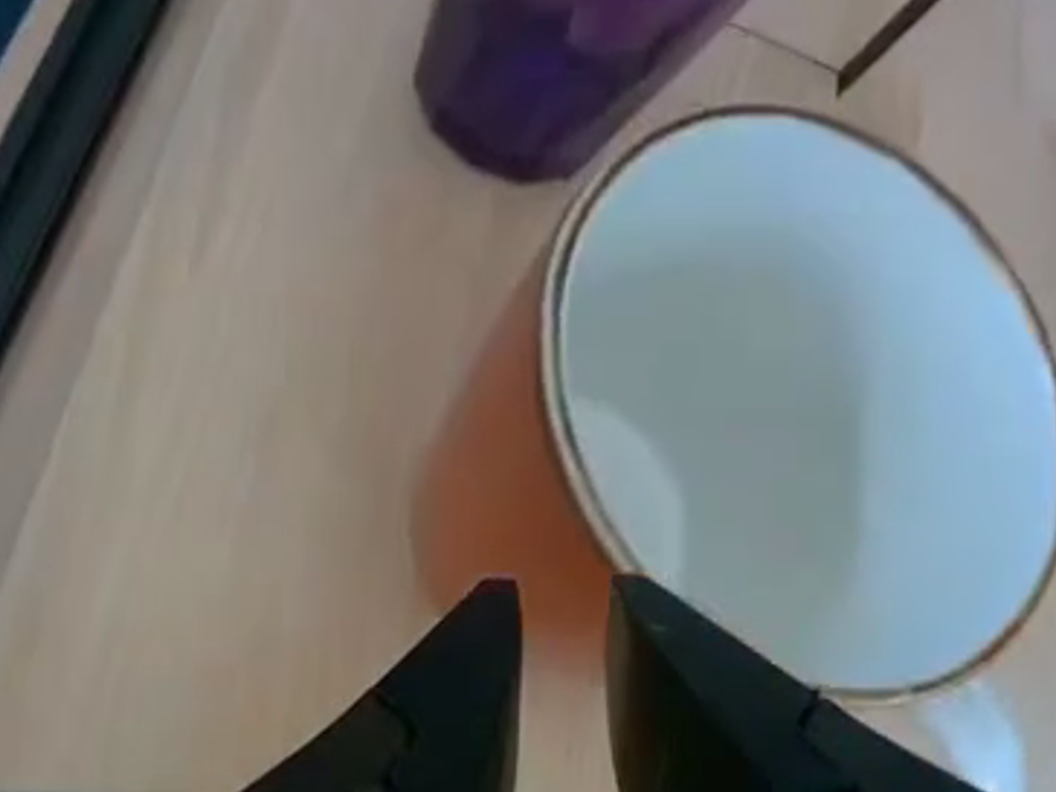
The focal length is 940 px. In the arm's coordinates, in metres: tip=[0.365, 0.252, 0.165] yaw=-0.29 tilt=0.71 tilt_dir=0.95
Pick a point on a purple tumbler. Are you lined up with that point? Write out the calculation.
Purple tumbler: pixel (572, 24)
Spot straight below the gripper: (361, 699)
Error right in the image ≈ 0.030 m
Error up in the image ≈ 0.149 m
Image right, in the arm's axes = (cos(yaw), sin(yaw)) = (cos(-0.29), sin(-0.29)) = (0.958, -0.286)
Image up, in the arm's axes = (-sin(yaw), cos(yaw)) = (0.286, 0.958)
Move = error right * image right + error up * image up = 0.030 * (0.958, -0.286) + 0.149 * (0.286, 0.958) = (0.071, 0.134) m
Target = tip + move = (0.365, 0.252) + (0.071, 0.134) = (0.436, 0.386) m
Distance to move = sqrt(0.071^2 + 0.134^2) = 0.152 m
Lined up (within 0.02 m)? 0.152 >= 0.02, so no
